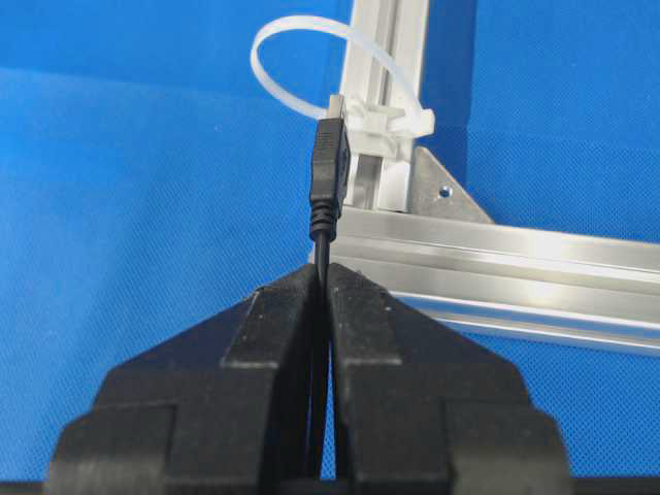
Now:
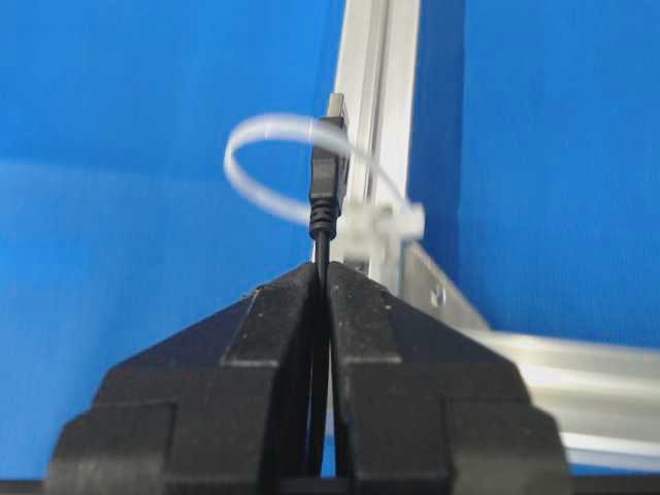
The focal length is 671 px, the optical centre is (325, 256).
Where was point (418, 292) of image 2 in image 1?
[426, 188]
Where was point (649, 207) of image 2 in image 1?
[653, 123]
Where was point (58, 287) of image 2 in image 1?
[92, 179]
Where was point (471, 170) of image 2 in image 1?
[485, 84]
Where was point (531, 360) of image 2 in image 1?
[528, 252]
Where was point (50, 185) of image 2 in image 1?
[84, 85]
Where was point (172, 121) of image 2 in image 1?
[200, 29]
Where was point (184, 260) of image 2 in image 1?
[209, 158]
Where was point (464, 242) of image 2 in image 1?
[474, 150]
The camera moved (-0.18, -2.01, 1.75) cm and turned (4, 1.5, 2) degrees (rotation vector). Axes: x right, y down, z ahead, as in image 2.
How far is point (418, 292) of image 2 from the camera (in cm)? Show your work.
Same point in image 1: (426, 188)
Lens distortion: small
Without the rotation = (426, 188) rotated by (-4, -1.5, -2) degrees = (406, 232)
Parallax in y = 232 - 292 = -60 px
Pixels from centre = 232 - 256 = -24 px
Depth = (focal length * move down - pixels from centre * move ahead) / parallax = (671 * (-2.01) - (-24) * 1.75) / (-60) = (-1348.71 - (-42)) / (-60) = -1306.71 / (-60) = 21.8 cm
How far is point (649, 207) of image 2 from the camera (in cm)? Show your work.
Same point in image 1: (653, 123)
Lens distortion: small
Without the rotation = (653, 123) rotated by (-4, -1.5, -2) degrees = (624, 162)
Parallax in y = 162 - 207 = -45 px
Pixels from centre = 162 - 256 = -94 px
Depth = (focal length * move down - pixels from centre * move ahead) / parallax = (671 * (-2.01) - (-94) * 1.75) / (-45) = (-1348.71 - (-164.5)) / (-45) = -1184.21 / (-45) = 26.3 cm
